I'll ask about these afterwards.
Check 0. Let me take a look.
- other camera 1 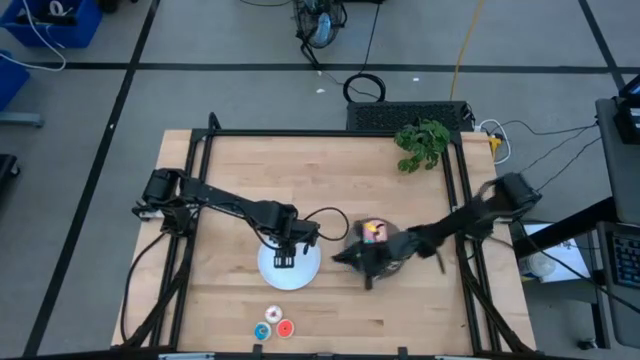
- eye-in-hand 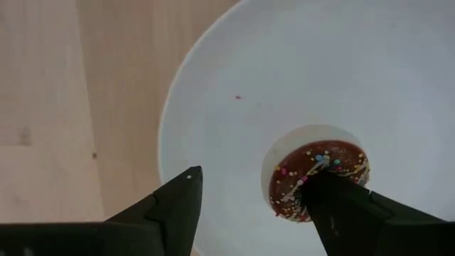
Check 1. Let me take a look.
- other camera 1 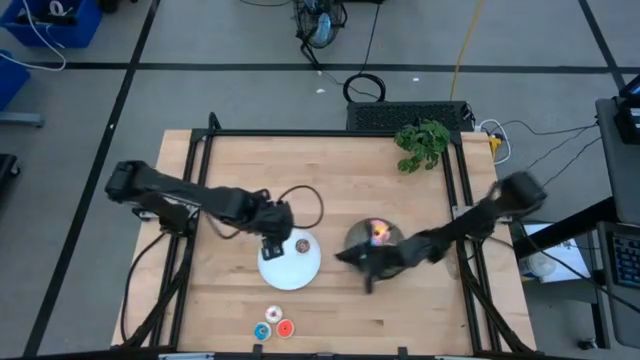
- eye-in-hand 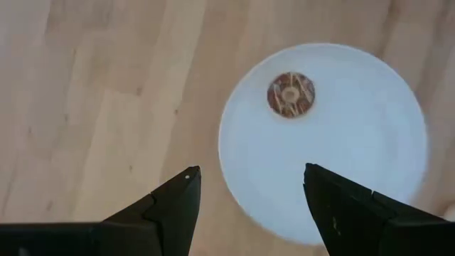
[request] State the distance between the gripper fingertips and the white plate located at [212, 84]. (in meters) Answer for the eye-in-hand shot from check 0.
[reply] 0.055m
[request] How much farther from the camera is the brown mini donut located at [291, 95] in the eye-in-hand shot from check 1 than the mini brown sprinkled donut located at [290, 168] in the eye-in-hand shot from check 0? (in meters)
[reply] 0.152m
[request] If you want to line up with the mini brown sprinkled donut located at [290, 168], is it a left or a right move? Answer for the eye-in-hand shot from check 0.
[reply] right
